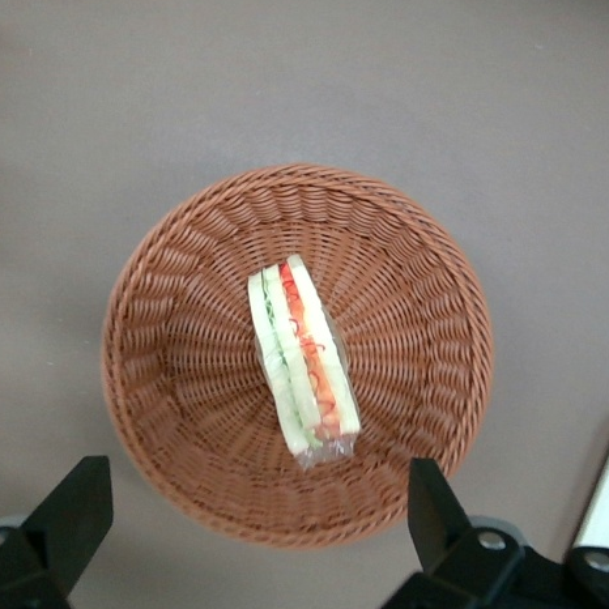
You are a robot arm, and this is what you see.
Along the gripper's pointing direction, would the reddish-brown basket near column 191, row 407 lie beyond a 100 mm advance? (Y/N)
Y
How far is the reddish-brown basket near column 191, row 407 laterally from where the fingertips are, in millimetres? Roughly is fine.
79 to the left
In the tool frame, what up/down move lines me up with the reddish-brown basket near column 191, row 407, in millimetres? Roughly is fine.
77 down
